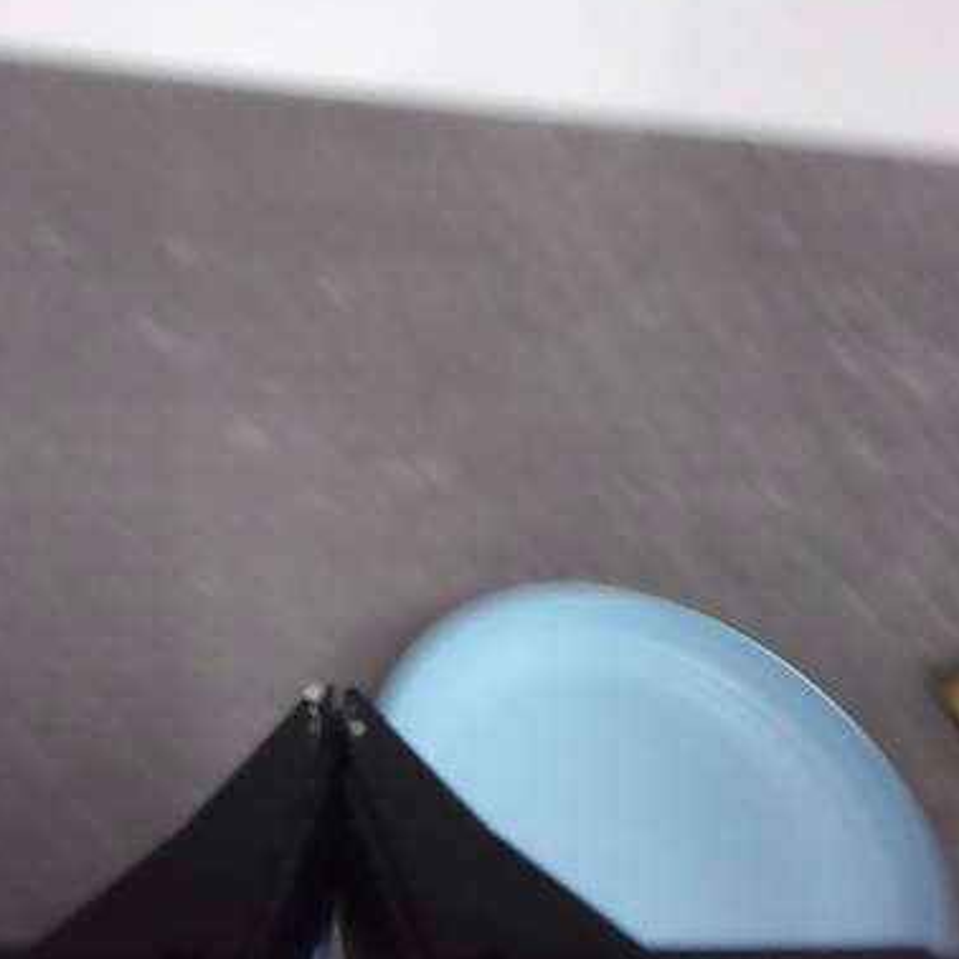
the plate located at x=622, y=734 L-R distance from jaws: Right: 109mm.
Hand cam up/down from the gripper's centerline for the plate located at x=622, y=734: Down.
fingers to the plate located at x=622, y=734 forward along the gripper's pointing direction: 262mm.
